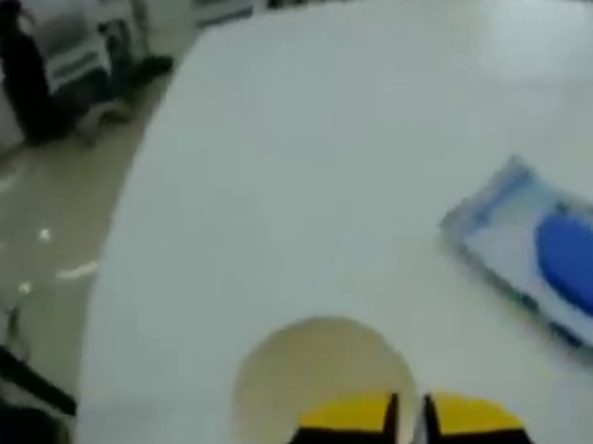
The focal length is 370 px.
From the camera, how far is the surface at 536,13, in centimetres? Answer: 64.8
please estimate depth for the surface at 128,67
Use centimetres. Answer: 266.0
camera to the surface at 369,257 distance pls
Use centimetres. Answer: 24.8
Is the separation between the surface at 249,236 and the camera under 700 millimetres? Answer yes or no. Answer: Yes.
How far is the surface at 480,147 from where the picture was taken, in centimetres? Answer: 30.8
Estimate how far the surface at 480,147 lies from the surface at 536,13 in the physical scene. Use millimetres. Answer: 666
